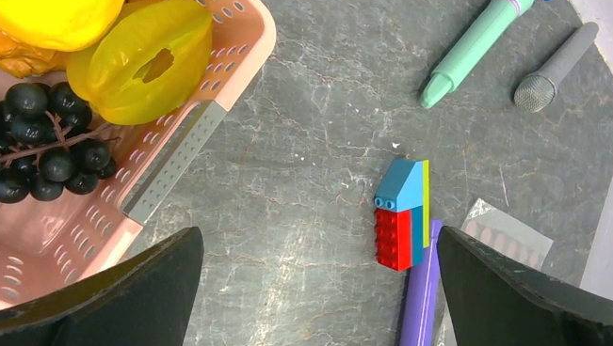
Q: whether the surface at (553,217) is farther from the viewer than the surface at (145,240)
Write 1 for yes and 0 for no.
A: 1
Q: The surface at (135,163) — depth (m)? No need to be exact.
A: 0.26 metres
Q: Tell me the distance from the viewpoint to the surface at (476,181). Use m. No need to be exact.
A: 0.52 metres
